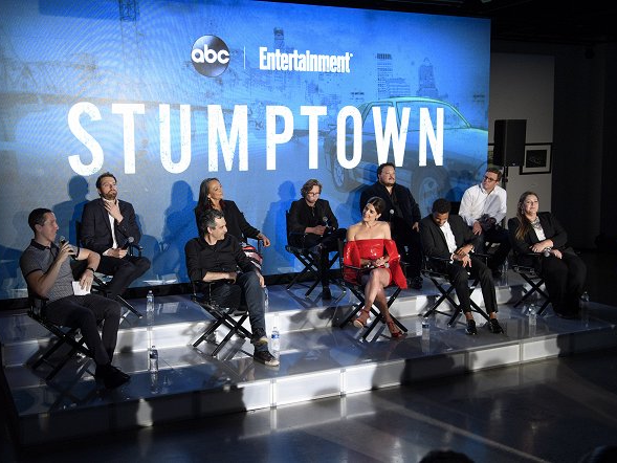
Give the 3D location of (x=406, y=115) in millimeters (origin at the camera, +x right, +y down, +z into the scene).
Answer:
(1089, -1281, 8729)

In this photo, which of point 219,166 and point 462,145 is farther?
point 462,145

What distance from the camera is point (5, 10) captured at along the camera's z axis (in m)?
6.68

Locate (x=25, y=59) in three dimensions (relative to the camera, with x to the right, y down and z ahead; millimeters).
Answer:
(-2447, -1491, 6794)

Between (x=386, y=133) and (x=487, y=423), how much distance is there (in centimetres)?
419

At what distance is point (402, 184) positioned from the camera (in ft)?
28.9

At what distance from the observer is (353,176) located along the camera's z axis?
8.52 metres

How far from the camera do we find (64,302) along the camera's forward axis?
216 inches

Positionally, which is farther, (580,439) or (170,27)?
(170,27)

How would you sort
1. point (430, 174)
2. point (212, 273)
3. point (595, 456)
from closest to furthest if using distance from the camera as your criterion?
1. point (595, 456)
2. point (212, 273)
3. point (430, 174)

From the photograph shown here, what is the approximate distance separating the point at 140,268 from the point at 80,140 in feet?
4.44

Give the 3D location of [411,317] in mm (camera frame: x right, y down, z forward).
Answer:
(962, 810, 7392)

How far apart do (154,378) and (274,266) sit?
3.02 meters

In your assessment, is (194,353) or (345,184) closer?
(194,353)

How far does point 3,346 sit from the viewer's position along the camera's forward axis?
5.87 m

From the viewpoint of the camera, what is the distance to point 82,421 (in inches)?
194

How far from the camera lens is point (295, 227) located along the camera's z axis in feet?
24.6

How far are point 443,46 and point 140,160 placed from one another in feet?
12.3

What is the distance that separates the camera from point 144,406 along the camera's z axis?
5.10 meters

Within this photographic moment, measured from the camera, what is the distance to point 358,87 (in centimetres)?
841

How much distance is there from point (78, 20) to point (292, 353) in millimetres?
3523

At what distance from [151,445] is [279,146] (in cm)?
398

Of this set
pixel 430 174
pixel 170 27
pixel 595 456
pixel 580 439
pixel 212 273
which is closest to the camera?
pixel 595 456
